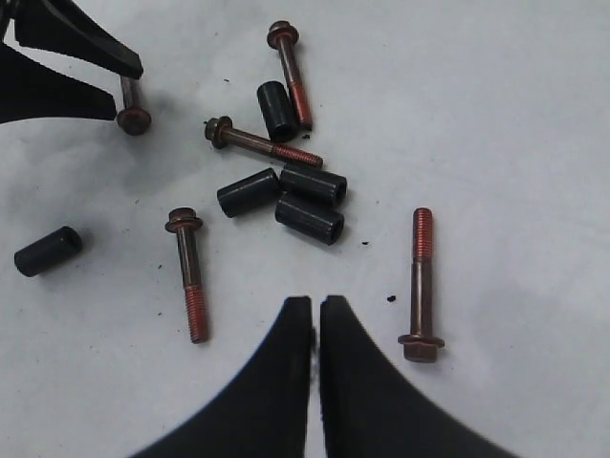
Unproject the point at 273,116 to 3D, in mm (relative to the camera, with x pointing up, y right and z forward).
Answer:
(66, -18, 272)

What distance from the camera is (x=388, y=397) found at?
0.073 m

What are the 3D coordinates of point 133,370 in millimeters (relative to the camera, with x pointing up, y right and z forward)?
(-77, -93, 259)

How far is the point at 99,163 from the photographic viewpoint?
31.4 cm

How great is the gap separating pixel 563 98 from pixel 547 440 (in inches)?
6.65

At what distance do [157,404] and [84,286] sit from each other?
8.7 cm

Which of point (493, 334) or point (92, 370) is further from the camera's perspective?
point (92, 370)

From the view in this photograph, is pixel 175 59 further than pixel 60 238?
Yes

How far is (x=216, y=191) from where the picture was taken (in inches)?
11.16

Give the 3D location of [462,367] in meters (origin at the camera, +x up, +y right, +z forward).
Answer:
(-0.064, 0.072, 0.220)

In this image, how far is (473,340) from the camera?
0.222 meters

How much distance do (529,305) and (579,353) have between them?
0.028 meters

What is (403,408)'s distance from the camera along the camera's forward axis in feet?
0.230

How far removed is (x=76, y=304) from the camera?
28.2 cm

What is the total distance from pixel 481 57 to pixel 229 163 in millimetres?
161

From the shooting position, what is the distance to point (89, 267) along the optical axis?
0.946 feet

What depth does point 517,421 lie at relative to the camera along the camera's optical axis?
20.8 centimetres

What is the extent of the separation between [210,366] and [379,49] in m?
0.211

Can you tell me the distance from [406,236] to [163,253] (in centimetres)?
14.2

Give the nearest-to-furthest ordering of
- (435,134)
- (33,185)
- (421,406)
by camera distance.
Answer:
(421,406)
(435,134)
(33,185)

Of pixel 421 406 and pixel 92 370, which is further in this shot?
pixel 92 370

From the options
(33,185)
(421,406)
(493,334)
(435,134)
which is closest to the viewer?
(421,406)

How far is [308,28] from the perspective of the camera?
0.308 meters
